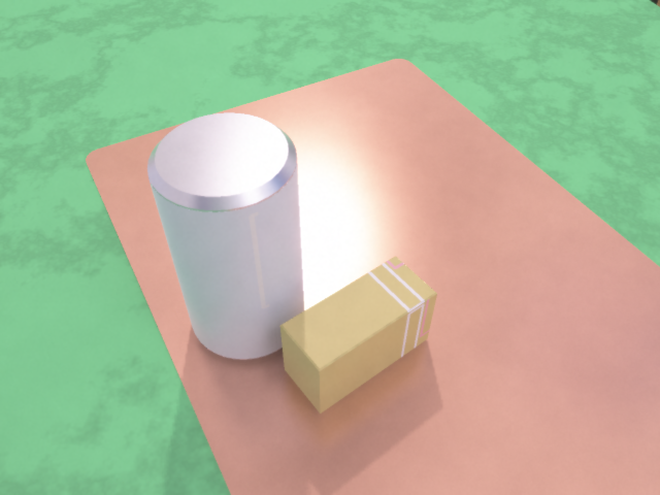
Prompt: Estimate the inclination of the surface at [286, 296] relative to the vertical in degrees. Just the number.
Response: 0

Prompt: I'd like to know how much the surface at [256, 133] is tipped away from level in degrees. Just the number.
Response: 0

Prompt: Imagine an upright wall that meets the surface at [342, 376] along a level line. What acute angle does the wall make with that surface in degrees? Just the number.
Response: 0

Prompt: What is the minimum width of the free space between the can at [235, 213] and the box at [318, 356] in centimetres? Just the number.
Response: 1.0

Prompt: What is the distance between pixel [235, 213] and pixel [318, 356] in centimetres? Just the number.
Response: 8.2

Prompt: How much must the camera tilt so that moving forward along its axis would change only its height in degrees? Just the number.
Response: 42

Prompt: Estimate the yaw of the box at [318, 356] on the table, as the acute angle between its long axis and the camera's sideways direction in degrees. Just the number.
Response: 37

